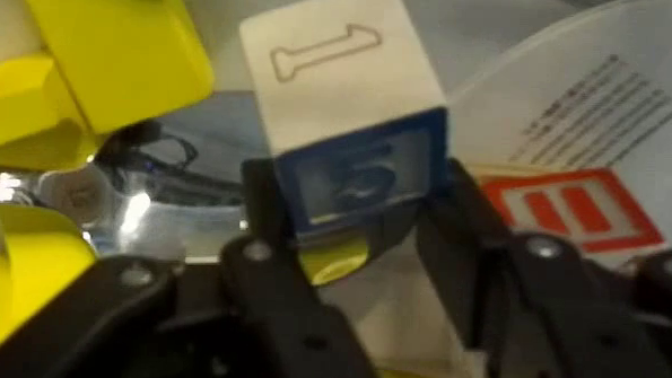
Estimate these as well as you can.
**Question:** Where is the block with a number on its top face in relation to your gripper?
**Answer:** It is held between the black fingers of your gripper.

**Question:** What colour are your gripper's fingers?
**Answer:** Black

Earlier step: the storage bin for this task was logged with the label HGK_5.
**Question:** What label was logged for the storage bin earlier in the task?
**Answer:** The storage bin was logged with the label HGK_5.

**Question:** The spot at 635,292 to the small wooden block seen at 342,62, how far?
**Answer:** Roughly 5.7 centimeters in a straight line.

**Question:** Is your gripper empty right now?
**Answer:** No, it is holding a block.

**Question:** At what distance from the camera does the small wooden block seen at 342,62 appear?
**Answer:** The camera is 14.3 centimeters from the small wooden block seen at 342,62.

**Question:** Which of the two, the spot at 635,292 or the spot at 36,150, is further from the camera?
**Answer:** The spot at 36,150 sits farther back.

